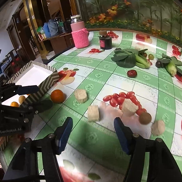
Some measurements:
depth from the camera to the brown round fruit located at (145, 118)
Approx. 11.9 centimeters
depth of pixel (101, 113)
Approx. 16.1 centimeters
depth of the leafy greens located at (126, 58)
Approx. 24.4 centimeters
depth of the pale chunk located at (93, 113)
Approx. 13.5 centimeters
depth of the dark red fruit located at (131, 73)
Approx. 20.3 centimeters
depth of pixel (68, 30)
Approx. 113.4 centimeters
